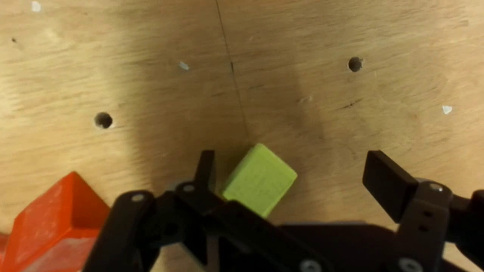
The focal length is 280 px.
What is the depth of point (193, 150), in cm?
16.8
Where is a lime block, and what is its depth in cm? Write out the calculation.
Pixel: (261, 180)
Edges: (237, 165), (280, 199)
Size in the image = √((280 - 237)² + (199 - 165)²) = 55 px
Actual size ≈ 2.9 cm
Depth = focal length · actual size / size in the image = 280 · 2.9 / 55 = 14.8 cm
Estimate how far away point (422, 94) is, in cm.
18.9
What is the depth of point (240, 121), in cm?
17.1
